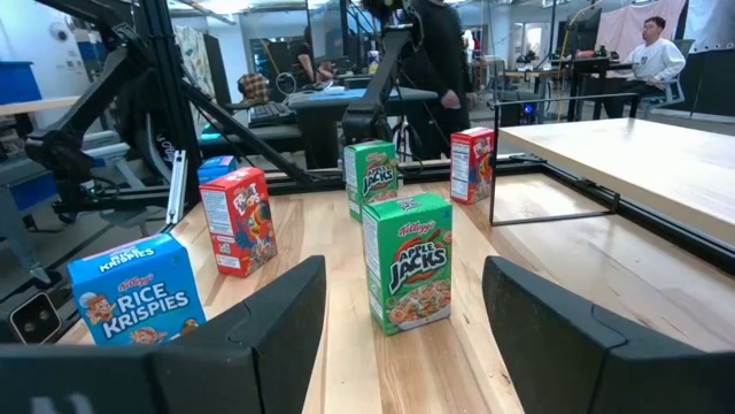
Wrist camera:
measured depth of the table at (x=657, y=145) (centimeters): 37
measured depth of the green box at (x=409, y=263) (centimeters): 33
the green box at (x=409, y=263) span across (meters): 0.08
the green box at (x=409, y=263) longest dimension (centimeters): 13
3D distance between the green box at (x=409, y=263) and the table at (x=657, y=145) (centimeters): 28
